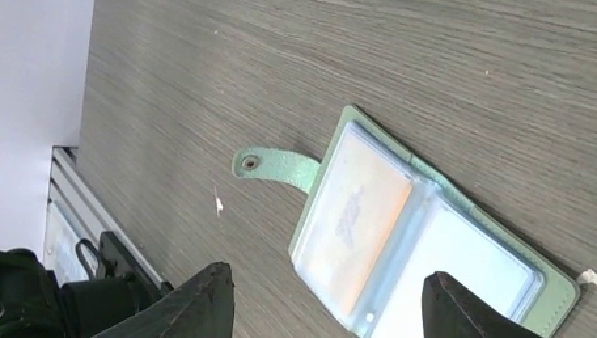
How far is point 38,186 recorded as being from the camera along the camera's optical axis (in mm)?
769

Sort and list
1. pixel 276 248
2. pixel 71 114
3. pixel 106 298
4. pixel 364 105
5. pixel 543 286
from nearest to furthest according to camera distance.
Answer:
pixel 543 286, pixel 364 105, pixel 276 248, pixel 106 298, pixel 71 114

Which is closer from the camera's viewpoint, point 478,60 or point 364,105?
point 478,60

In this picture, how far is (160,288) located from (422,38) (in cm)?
34.1

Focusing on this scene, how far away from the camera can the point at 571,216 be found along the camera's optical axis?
0.215 meters

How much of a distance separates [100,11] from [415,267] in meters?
0.495

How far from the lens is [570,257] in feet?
0.707

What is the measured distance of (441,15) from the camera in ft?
0.881

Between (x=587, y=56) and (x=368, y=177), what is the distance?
117mm

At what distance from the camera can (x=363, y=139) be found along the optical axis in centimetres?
29.6

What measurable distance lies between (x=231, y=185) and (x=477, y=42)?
220 mm

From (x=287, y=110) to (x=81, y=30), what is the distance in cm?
45.8

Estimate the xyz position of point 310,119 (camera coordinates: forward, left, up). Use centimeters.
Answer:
(34.5, -0.8, 2.9)

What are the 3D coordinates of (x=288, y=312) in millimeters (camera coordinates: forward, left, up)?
(362, 6, -93)

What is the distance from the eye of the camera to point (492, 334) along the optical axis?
0.302ft

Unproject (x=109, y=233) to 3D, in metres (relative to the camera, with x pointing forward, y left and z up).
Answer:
(0.596, 0.194, -0.068)

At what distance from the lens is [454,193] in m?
0.256

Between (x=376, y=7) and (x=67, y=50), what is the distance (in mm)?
530

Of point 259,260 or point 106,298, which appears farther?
point 106,298

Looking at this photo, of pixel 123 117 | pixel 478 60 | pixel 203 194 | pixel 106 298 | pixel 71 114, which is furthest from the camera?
pixel 71 114

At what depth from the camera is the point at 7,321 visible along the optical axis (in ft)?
1.386

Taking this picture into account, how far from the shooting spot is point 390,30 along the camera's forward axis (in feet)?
0.965

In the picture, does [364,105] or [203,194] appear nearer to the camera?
[364,105]
